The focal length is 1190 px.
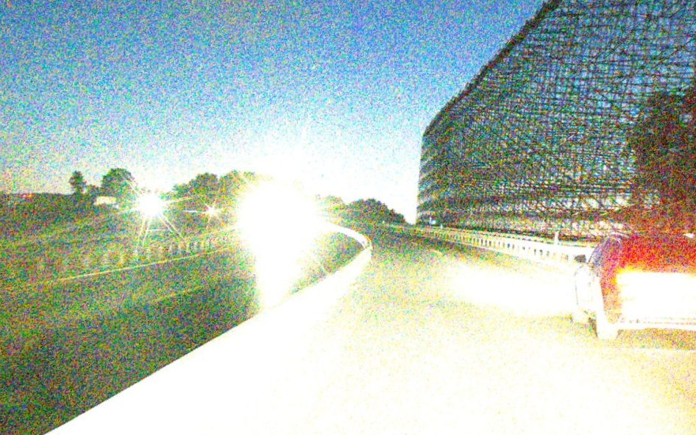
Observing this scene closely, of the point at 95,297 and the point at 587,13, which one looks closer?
the point at 95,297

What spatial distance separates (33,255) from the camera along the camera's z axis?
2760 centimetres

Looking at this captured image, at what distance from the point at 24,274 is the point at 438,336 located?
55.0 ft

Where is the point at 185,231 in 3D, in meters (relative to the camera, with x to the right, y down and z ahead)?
(-6.31, 0.51, 47.33)

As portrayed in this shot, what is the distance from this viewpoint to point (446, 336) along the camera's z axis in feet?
54.1

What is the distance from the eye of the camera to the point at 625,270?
15.0 meters

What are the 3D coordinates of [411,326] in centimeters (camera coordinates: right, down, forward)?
(96, 155, 1773)

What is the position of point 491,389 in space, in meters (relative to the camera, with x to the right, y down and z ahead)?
(1.36, 1.56, 11.20)

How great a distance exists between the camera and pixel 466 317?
63.5 ft

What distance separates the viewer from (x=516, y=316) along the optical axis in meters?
20.0

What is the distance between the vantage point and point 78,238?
31.8 metres

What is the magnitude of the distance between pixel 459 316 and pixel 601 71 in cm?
4713

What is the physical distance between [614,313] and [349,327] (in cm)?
413

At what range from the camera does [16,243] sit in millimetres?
27078

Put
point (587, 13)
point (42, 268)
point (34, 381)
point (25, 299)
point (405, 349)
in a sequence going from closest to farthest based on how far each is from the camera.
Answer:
point (34, 381) < point (405, 349) < point (25, 299) < point (42, 268) < point (587, 13)

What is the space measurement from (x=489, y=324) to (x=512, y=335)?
164cm

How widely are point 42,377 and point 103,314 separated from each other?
7.37 meters

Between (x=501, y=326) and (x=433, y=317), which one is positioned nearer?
(x=501, y=326)

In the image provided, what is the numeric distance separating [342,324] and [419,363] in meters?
5.16

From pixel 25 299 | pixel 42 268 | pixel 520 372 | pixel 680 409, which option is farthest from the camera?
pixel 42 268

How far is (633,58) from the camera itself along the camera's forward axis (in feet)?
179

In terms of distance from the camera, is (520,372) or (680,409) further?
(520,372)

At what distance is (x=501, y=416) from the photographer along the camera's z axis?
973 centimetres
